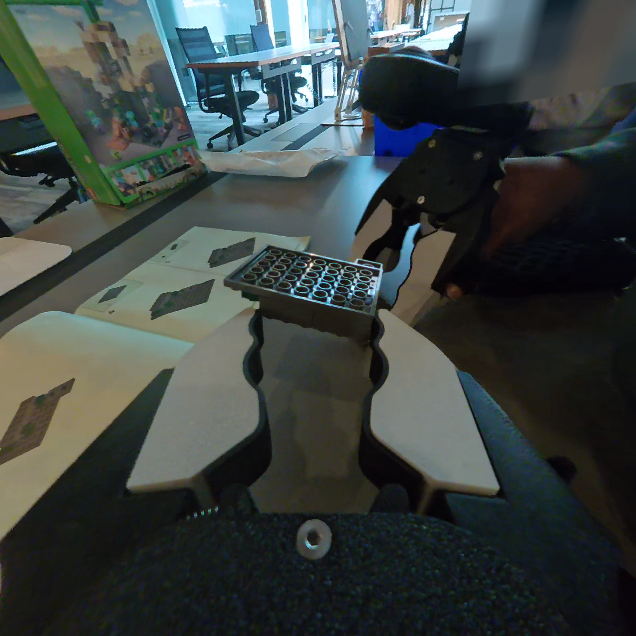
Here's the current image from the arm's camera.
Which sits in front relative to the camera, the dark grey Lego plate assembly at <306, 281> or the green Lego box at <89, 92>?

The dark grey Lego plate assembly.

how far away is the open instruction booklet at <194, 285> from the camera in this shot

32.5 centimetres.

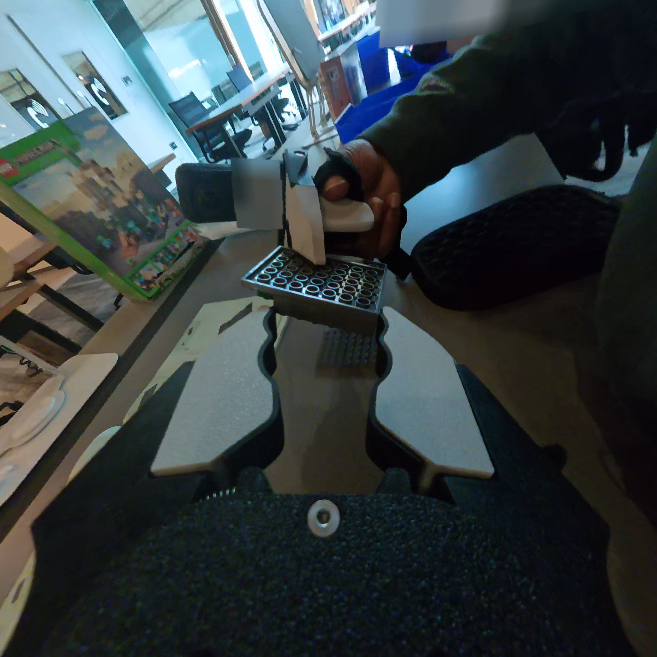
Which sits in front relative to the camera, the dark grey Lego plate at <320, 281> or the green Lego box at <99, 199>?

The dark grey Lego plate.

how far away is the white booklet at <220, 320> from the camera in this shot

39.6 centimetres.

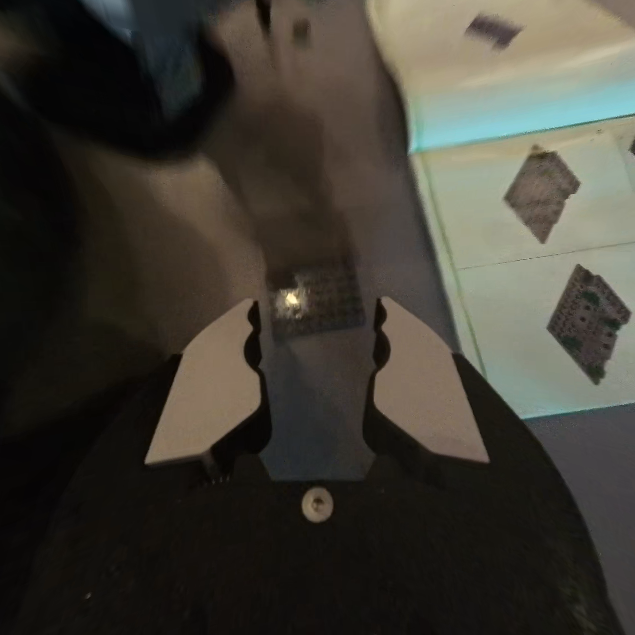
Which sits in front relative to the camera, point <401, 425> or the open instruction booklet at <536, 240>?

Point <401, 425>.

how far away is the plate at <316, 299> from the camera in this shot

18.6 centimetres.

